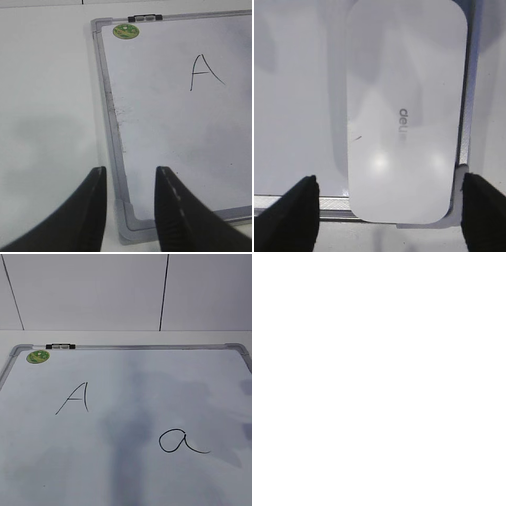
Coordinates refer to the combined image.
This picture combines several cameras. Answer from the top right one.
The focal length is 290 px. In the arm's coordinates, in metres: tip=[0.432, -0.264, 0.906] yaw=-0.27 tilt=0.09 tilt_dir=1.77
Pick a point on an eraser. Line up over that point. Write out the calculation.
Eraser: pixel (404, 110)
Spot straight below the gripper: (390, 149)
Error right in the image ~ 0.008 m
Error up in the image ~ 0.022 m
Image right, in the arm's axes = (cos(yaw), sin(yaw)) = (cos(-0.27), sin(-0.27)) = (0.964, -0.267)
Image up, in the arm's axes = (-sin(yaw), cos(yaw)) = (0.267, 0.964)
Move = error right * image right + error up * image up = 0.008 * (0.964, -0.267) + 0.022 * (0.267, 0.964) = (0.014, 0.019) m
Goal = tip + move = (0.432, -0.264) + (0.014, 0.019) = (0.446, -0.245) m
Length of the move = sqrt(0.014**2 + 0.019**2) = 0.024 m
Lined up before moving (within 0.02 m)? 0.024 >= 0.02, so no
